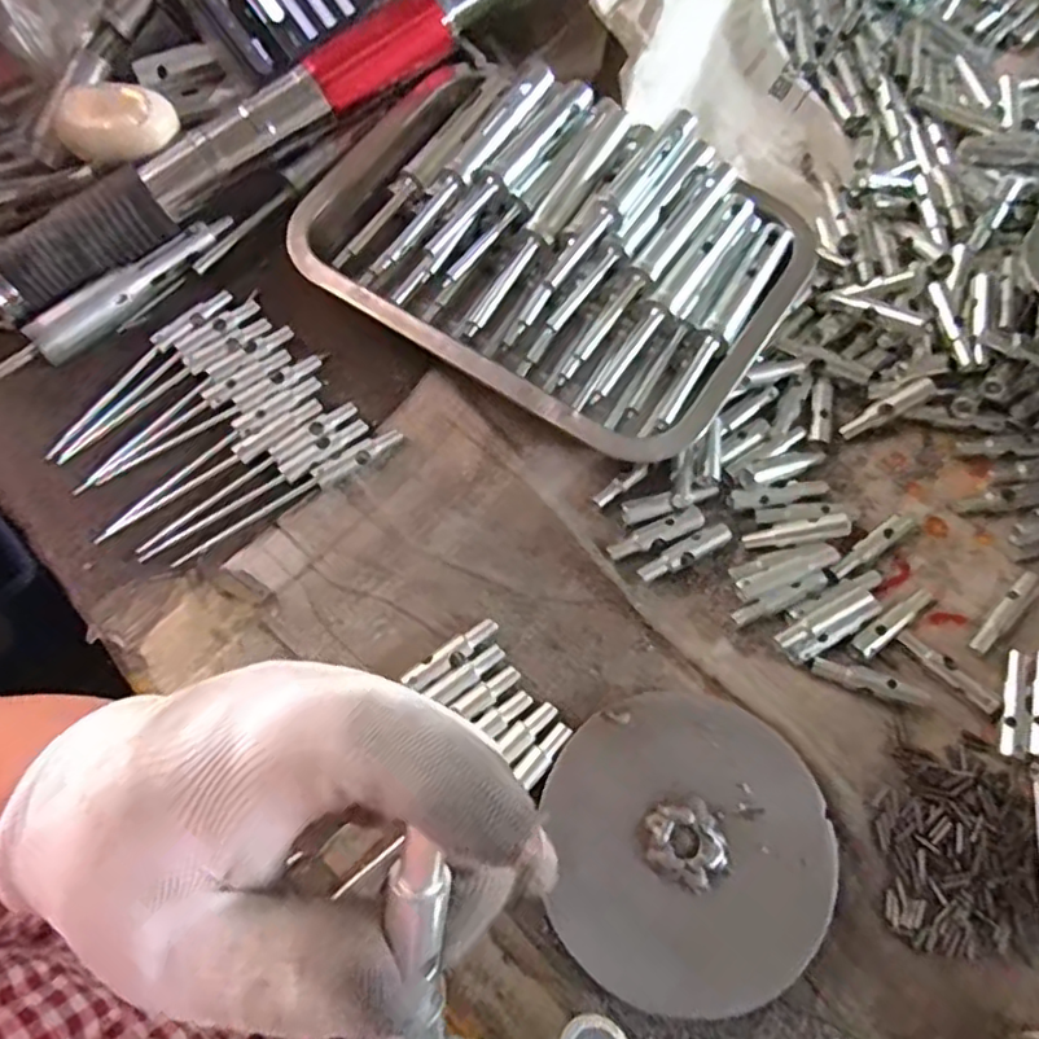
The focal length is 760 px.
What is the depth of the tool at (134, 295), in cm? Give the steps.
Edge pixels: (32, 346), (233, 225)
Actual span parallel to the image plane ≈ 13.2 cm
Span in pixels = √((233 - 32)² + (346 - 225)²) = 235 px
Distance = focal length × actual span / span in pixels = 760 × 13.2 / 235 = 42.7 cm
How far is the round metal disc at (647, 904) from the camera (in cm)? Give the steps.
Edge pixels: (689, 694), (689, 1020)
Actual span parallel to the image plane ≈ 14.2 cm
Span in pixels = 1020 - 694 = 326 px
Distance = focal length × actual span / span in pixels = 760 × 14.2 / 326 = 33.1 cm
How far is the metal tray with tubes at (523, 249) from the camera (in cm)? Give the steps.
Edge pixels: (378, 123), (761, 352)
Actual span parallel to the image plane ≈ 24.3 cm
Span in pixels = √((761 - 378)² + (352 - 123)²) = 446 px
Distance = focal length × actual span / span in pixels = 760 × 24.3 / 446 = 41.4 cm
